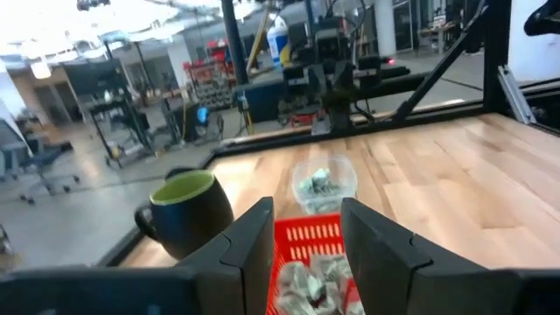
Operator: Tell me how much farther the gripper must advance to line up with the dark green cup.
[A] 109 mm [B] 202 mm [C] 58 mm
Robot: B
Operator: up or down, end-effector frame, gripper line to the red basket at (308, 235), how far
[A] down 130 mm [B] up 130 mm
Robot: A
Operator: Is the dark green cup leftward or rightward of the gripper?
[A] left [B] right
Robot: A
